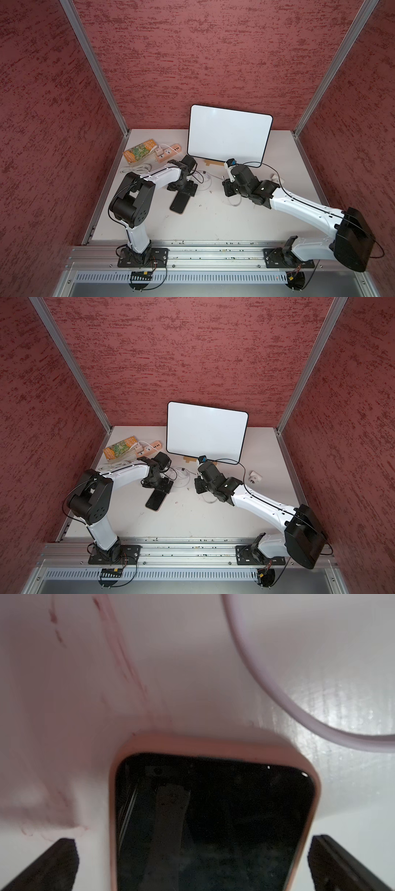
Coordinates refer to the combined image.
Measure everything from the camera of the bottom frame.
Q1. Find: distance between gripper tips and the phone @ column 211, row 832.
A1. About 1 cm straight-line.

